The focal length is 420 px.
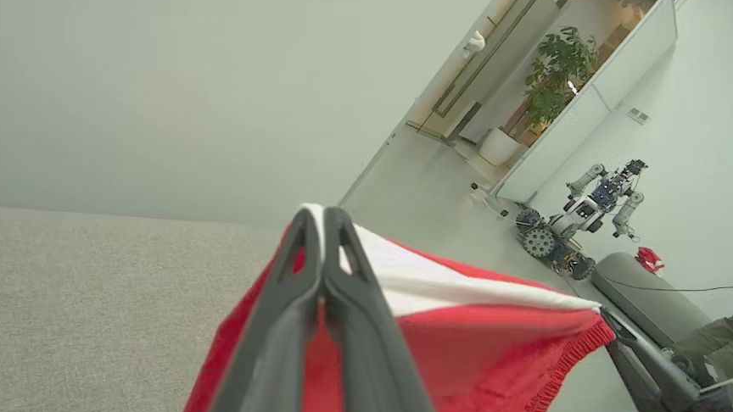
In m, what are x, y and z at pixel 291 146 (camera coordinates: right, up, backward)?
(-0.158, 0.127, -0.870)

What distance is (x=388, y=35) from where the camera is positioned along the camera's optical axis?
816 mm

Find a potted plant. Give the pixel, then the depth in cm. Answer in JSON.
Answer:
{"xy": [557, 81], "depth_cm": 432.1}

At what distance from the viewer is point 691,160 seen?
3.256 metres

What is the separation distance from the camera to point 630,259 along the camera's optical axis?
10.485 ft

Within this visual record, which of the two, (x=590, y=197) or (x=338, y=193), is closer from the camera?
(x=338, y=193)

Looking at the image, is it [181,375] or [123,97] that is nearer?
[181,375]

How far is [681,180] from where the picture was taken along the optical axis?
3.264m

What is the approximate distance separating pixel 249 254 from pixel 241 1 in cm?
38.3

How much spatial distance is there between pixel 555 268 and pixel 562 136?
3.605 ft

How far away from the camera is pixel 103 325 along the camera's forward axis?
314 millimetres

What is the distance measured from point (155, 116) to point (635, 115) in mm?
3828

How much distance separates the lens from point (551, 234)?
3.035m

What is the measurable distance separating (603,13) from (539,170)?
165.7cm

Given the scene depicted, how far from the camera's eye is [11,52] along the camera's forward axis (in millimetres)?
463

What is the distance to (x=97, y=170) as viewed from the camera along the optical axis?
2.115ft

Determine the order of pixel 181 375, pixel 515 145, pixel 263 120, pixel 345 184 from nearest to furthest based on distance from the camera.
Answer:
pixel 181 375, pixel 263 120, pixel 345 184, pixel 515 145

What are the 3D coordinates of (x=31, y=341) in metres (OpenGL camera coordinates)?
(-0.243, -0.100, -0.268)
